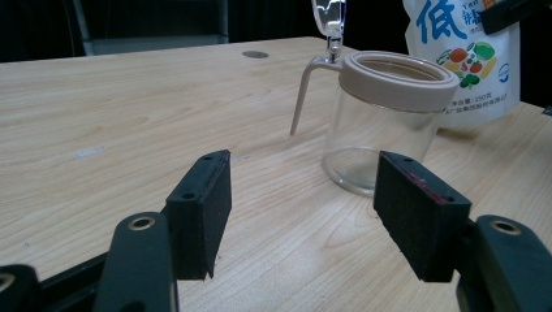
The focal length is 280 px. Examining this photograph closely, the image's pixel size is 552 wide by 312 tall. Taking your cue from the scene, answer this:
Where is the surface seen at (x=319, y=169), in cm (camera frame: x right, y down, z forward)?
(3.8, 1.1, 24.6)

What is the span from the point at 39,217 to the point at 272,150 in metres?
0.175

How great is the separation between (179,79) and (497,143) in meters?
0.402

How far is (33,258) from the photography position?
0.500ft

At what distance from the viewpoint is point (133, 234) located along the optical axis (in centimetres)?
6.2

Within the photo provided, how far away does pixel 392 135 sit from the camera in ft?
0.633

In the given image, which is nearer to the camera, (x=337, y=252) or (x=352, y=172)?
(x=337, y=252)

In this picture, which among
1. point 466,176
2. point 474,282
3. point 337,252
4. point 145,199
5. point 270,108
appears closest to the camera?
point 474,282

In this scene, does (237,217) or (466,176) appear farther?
(466,176)

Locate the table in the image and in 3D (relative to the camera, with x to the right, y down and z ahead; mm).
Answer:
(132, 109), at (-155, -50, 301)

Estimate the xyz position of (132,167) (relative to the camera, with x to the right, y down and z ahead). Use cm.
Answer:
(-11.5, 0.8, 22.4)

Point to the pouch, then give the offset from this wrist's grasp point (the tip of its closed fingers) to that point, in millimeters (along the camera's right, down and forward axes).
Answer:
[470,59], offset (177, -101, 155)

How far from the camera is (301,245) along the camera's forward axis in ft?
0.583

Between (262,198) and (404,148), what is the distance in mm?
107

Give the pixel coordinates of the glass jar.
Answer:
(383,124)

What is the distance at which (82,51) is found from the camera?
137.0 cm

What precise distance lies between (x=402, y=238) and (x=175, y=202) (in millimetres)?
66

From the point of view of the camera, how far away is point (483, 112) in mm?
288

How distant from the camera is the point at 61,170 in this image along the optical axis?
0.212 metres

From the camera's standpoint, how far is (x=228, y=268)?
0.523ft
